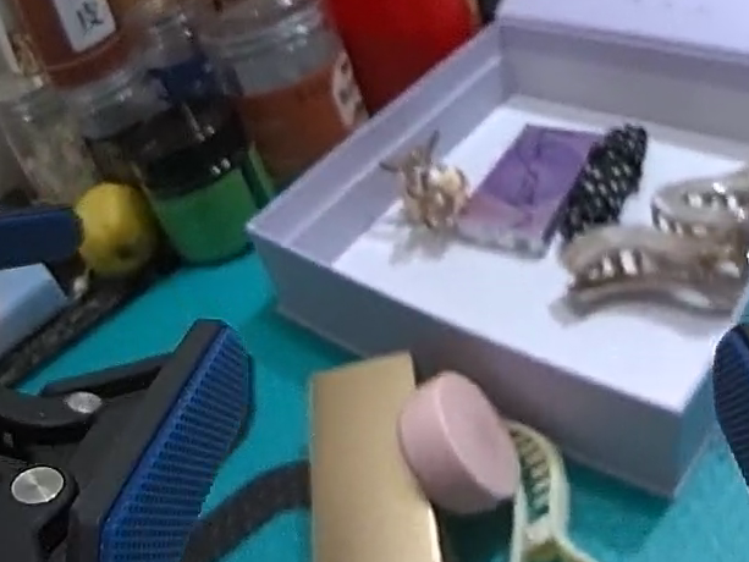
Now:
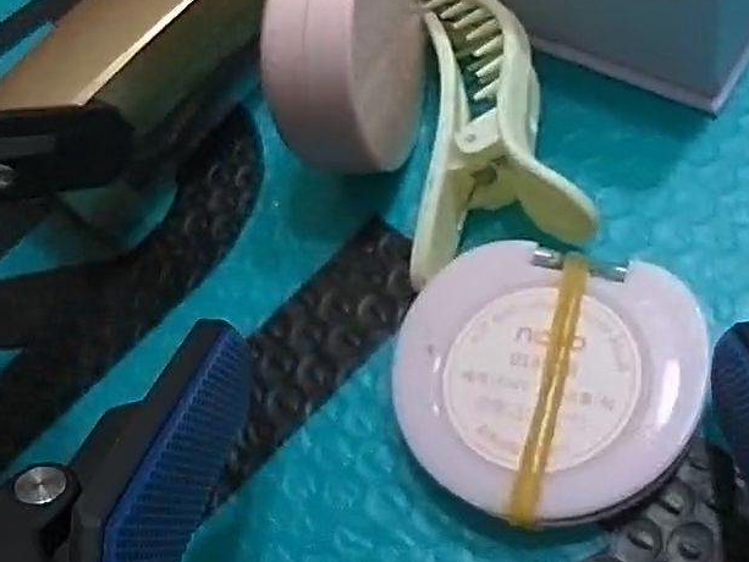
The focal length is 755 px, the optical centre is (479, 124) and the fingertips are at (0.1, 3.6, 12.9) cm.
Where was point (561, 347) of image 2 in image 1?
out of view
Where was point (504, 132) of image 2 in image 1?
[553, 529]
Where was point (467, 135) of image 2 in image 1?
[532, 530]
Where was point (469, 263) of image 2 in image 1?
out of view
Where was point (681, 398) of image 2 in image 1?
out of view
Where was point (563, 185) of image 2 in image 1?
[587, 559]
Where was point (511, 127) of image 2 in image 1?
[557, 526]
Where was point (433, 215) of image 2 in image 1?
out of view
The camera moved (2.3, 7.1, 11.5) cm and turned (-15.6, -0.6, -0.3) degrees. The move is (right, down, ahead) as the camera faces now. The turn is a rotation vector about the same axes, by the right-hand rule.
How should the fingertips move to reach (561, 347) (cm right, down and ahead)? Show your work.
Match in image 1: out of view, so can't triangulate
Depth by eye ≈ 12.3 cm
Right of the camera ≈ 1.4 cm
Down from the camera ≈ 3.8 cm
Offset = (right, down, depth) - fingertips = (1.4, 3.8, 12.3) - (0.1, 3.6, 12.9) = (1.3, 0.2, -0.6) cm
Is that point where the fingertips would close? yes
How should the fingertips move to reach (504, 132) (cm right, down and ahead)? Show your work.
Match in image 1: (553, 529)
Lens distortion: too large to triangulate
Depth by eye ≈ 14.7 cm
Right of the camera = (x - centre x) * depth / focal length = (504 - 479) * 14.7 / 755 = 0.5 cm
Down from the camera = (y - centre y) * depth / focal length = (132 - 124) * 14.7 / 755 = 0.2 cm
Offset = (right, down, depth) - fingertips = (0.5, 0.2, 14.7) - (0.1, 3.6, 12.9) = (0.4, -3.4, 1.8) cm
Is that point where the fingertips would close? no
